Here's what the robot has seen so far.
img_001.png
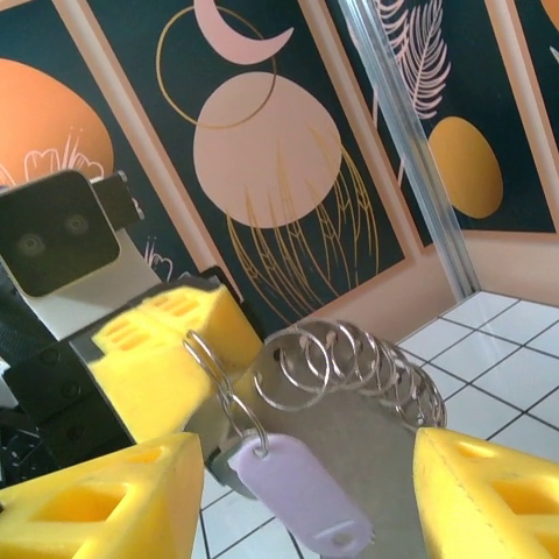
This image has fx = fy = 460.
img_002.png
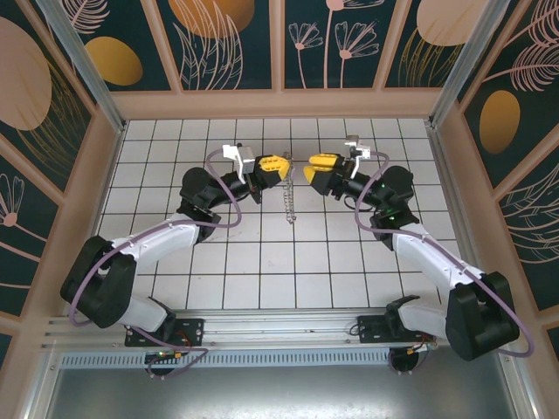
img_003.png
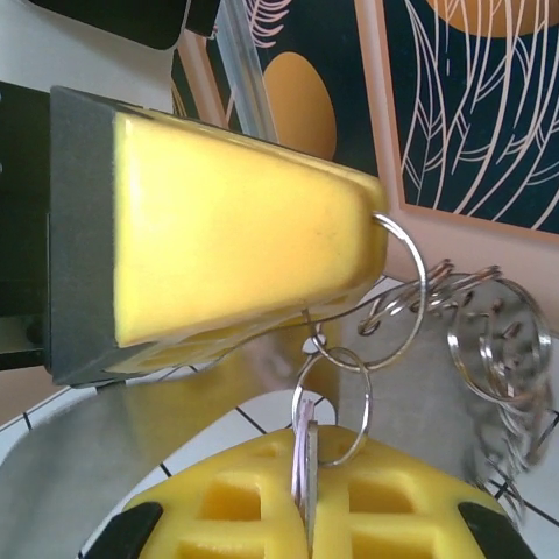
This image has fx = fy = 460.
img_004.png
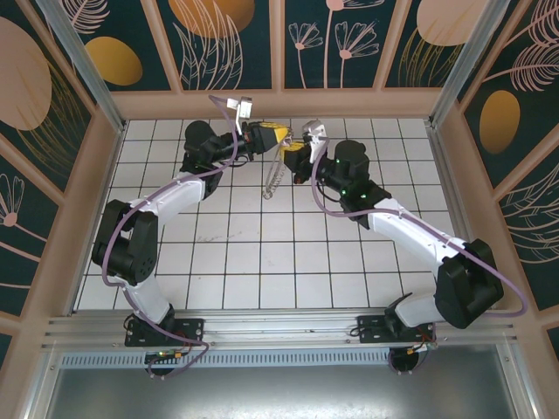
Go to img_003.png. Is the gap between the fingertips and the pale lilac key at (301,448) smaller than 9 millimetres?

Nope

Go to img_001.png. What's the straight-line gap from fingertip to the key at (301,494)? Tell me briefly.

The gap between the jaw tips and the key at (301,494) is about 46 millimetres.

